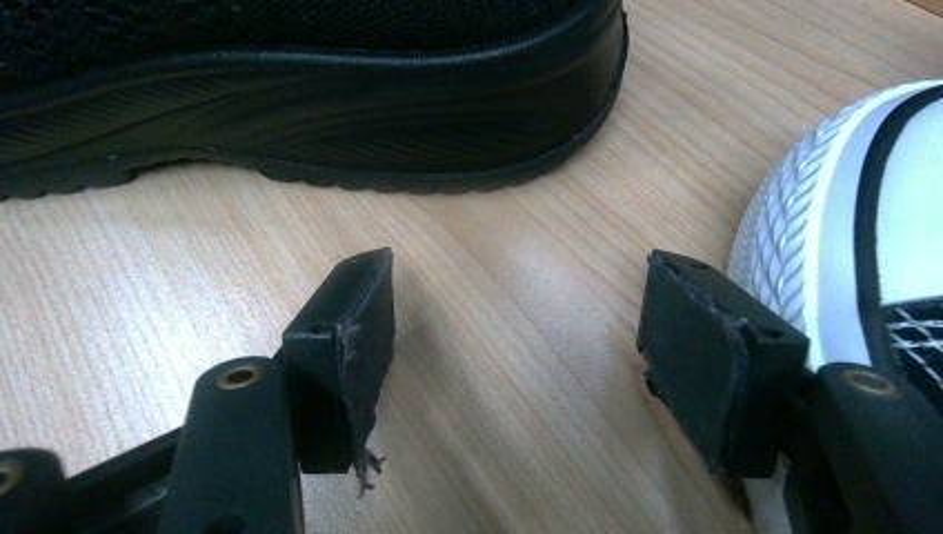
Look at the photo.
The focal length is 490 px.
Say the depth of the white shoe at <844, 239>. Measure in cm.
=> About 7.9 cm.
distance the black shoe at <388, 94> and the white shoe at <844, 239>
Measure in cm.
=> About 9.0 cm.
